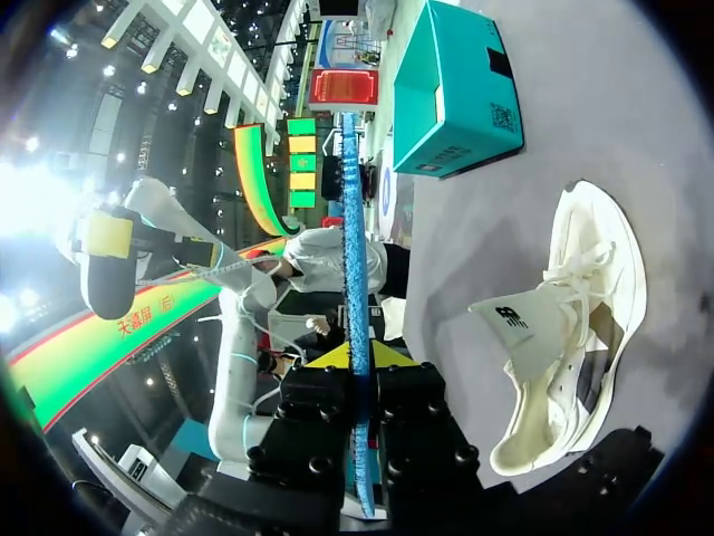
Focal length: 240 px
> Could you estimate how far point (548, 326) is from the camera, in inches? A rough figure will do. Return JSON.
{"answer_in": 5}
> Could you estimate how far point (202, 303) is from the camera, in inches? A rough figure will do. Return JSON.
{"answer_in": 215}
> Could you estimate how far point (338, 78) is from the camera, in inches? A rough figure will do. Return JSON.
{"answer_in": 227}
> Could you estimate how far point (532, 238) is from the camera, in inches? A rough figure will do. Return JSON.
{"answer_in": 11}
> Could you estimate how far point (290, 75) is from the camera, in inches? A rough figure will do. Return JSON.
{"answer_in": 263}
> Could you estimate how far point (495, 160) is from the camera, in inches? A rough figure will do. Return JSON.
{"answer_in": 14}
